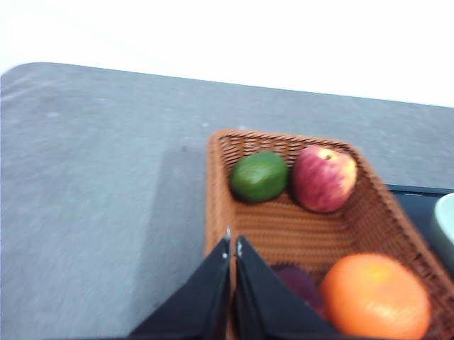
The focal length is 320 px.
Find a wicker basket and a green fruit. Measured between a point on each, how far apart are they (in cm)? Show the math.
Wicker basket: at (284, 227), depth ≈ 35.9 cm
Green fruit: at (260, 176), depth ≈ 35.2 cm
Difference in the image plane ≈ 6.2 cm
Depth difference = 35.9 - 35.2 = 0.7 cm
Distance = √(difference in the image plane² + depth difference²) = √(6.2² + 0.7²) = 6.2 cm
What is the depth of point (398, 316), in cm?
22.3
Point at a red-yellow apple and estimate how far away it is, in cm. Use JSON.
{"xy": [324, 179], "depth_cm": 34.6}
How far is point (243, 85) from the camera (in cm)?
72.8
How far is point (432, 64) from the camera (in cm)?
71.8
